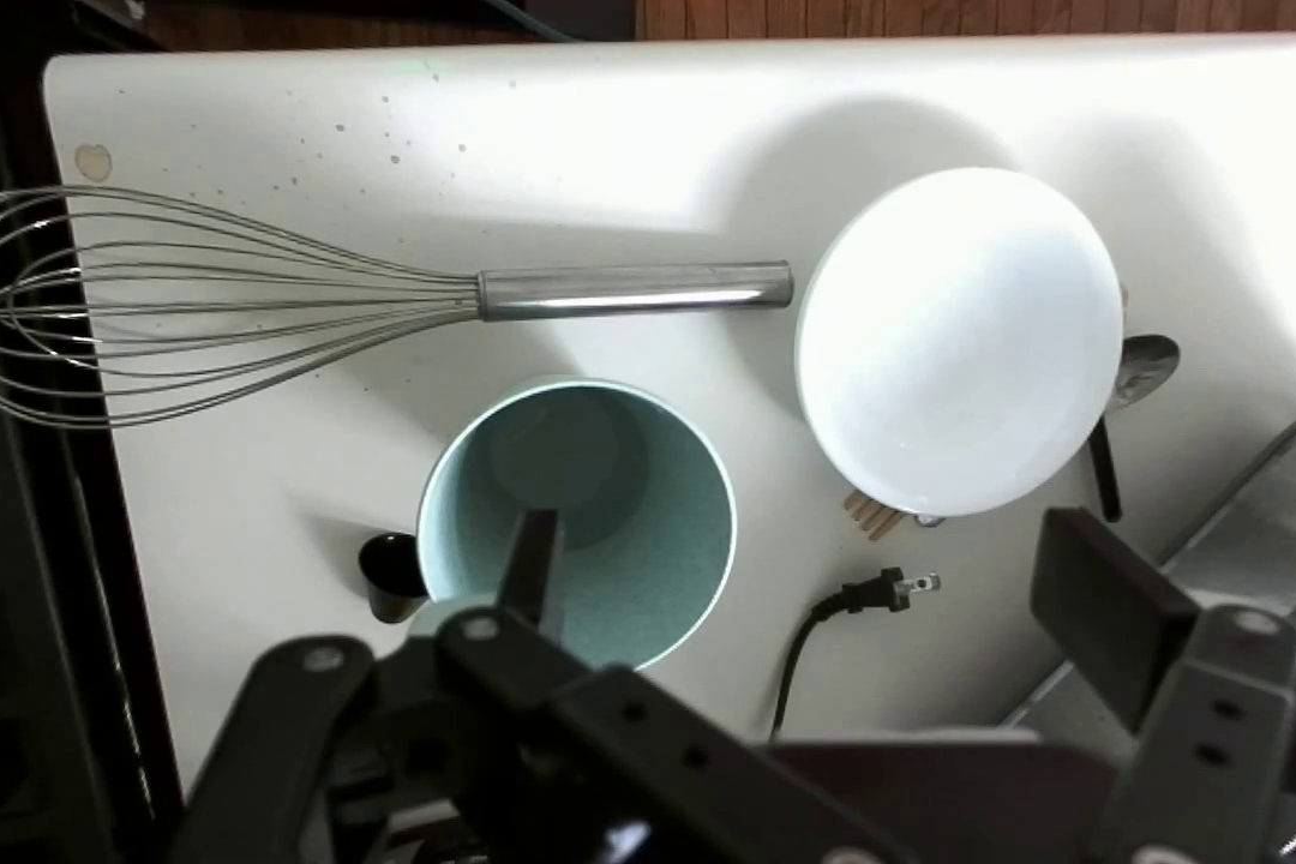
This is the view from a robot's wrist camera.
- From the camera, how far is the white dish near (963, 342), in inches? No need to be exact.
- 14in
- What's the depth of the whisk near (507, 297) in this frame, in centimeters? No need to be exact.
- 32cm
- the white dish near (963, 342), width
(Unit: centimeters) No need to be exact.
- 14cm
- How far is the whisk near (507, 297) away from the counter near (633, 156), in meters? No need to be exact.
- 0.08m
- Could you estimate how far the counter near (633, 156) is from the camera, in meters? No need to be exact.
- 0.34m
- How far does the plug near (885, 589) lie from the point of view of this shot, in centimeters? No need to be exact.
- 40cm
